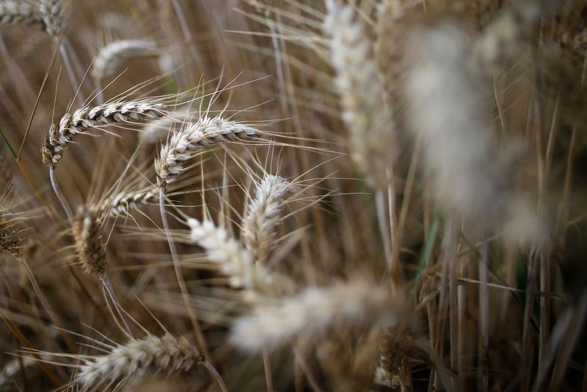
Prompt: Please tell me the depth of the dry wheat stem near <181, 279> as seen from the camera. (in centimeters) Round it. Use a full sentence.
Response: The dry wheat stem near <181, 279> sits 32 centimeters from the camera.

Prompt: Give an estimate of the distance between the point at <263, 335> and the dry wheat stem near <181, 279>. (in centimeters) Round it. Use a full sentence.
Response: Measured in 3D, the distance from the point at <263, 335> to the dry wheat stem near <181, 279> is 13 centimeters.

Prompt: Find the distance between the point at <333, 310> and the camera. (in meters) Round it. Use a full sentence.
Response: The point at <333, 310> has a depth from the camera of 0.21 meters.

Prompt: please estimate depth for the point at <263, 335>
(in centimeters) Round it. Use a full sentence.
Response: From the viewpoint of this photo, the point at <263, 335> is 21 centimeters away.

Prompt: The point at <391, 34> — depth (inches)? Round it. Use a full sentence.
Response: In this image, the depth of the point at <391, 34> is roughly 9 inches.

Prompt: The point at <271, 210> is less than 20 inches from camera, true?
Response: yes

